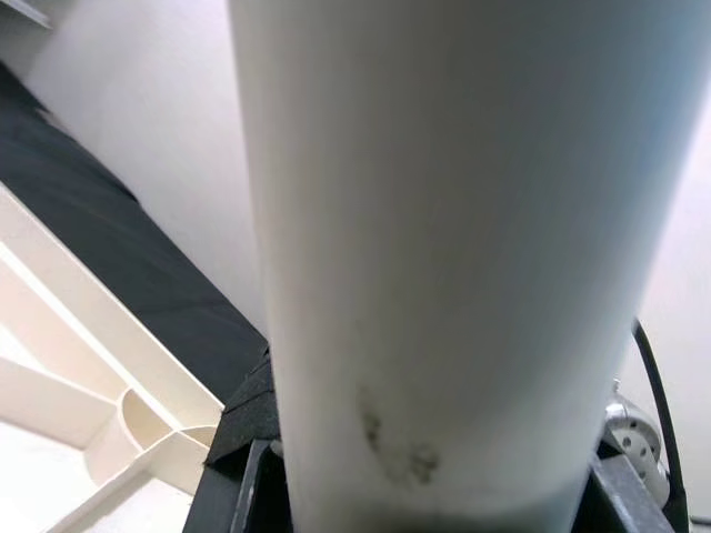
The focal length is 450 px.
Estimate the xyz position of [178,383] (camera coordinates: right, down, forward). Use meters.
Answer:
(-0.125, 0.078, 0.309)

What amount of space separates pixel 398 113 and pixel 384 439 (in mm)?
34

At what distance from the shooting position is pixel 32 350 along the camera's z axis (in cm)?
26.1

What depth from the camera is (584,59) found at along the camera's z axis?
3.4 cm

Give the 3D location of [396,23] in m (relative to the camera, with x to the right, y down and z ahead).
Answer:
(0.003, -0.018, 0.034)

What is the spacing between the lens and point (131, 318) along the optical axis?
1.045 feet

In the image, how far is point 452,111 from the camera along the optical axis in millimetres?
35

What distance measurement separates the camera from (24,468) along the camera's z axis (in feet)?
0.678

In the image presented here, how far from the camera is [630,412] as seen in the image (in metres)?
0.240

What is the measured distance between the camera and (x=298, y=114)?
39 mm

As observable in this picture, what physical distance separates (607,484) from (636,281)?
0.032m

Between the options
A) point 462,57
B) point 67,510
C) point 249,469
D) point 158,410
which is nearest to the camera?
point 462,57

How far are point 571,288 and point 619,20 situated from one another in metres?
0.022

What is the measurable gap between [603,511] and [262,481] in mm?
47

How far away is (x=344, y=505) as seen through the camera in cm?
5.6

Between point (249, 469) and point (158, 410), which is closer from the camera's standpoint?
point (249, 469)

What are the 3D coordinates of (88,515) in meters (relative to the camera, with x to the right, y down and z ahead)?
(-0.119, 0.107, 0.197)

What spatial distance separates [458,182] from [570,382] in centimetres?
2.6

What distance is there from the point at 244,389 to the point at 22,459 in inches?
7.94

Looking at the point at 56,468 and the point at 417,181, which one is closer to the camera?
the point at 417,181

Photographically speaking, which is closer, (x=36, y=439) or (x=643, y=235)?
(x=643, y=235)

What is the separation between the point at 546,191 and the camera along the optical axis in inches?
1.46

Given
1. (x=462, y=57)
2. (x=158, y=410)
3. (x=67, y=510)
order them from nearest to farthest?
1. (x=462, y=57)
2. (x=67, y=510)
3. (x=158, y=410)
